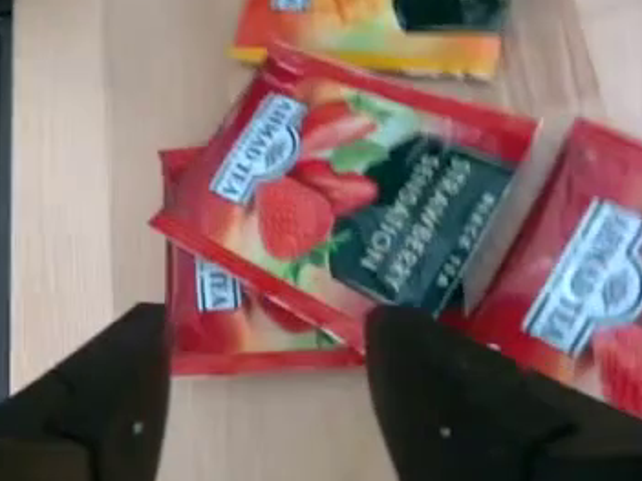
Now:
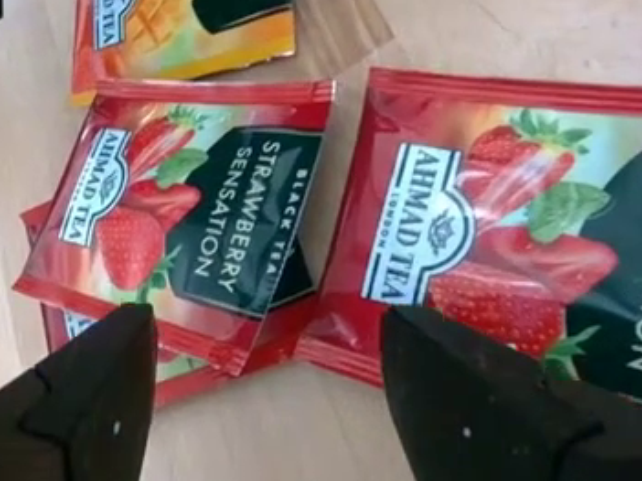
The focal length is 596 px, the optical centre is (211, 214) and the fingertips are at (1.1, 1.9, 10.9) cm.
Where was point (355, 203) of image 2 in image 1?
[532, 240]
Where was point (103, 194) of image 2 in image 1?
[268, 160]
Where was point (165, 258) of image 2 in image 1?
[329, 240]
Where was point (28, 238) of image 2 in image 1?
[165, 177]
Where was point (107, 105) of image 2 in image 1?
[280, 70]
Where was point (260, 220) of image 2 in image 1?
[438, 231]
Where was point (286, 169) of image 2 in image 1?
[472, 190]
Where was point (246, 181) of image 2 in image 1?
[428, 191]
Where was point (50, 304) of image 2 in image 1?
[185, 248]
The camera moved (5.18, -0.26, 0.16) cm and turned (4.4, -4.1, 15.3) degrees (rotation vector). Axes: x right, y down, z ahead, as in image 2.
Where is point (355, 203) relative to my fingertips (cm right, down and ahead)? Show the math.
Same point in image 1: (532, 240)
Lens distortion: small
With the camera's turn undone = (532, 240) rotated by (-4.4, 4.1, -15.3) degrees = (591, 192)
Disparity in x = 591 − 355 = 236 px
Pixels from centre = 591 − 211 = 380 px
Depth = (focal length × move right − pixels from centre × move ahead) ÷ disparity = (596 × 5.18 − 380 × 0.16) ÷ 236 = (3087.28 − 60.8) ÷ 236 = 3026.48 ÷ 236 = 12.8 cm
Right of the camera = (x − centre x) × depth ÷ focal length = (355 − 211) × 12.8 ÷ 596 = 3.1 cm
Down from the camera = (y − centre y) × depth ÷ focal length = (203 − 214) × 12.8 ÷ 596 = -0.2 cm
From the fingertips = (right, down, depth) − fingertips = (3.1, -0.2, 12.8) − (1.1, 1.9, 10.9) = (2.0, -2.1, 1.9) cm
Between the fingers? no
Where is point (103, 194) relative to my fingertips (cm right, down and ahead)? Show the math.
Same point in image 1: (268, 160)
Lens distortion: small
With the camera's turn undone = (268, 160) rotated by (-4.4, 4.1, -15.3) degrees = (300, 186)
Disparity in x = 300 − 103 = 197 px
Pixels from centre = 300 − 211 = 89 px
Depth = (focal length × move right − pixels from centre × move ahead) ÷ disparity = (596 × 5.18 − 89 × 0.16) ÷ 197 = (3087.28 − 14.24) ÷ 197 = 3073.04 ÷ 197 = 15.6 cm
Right of the camera = (x − centre x) × depth ÷ focal length = (103 − 211) × 15.6 ÷ 596 = -2.8 cm
Down from the camera = (y − centre y) × depth ÷ focal length = (194 − 214) × 15.6 ÷ 596 = -0.5 cm
From the fingertips = (right, down, depth) − fingertips = (-2.8, -0.5, 15.6) − (1.1, 1.9, 10.9) = (-3.9, -2.4, 4.7) cm
Between the fingers? no
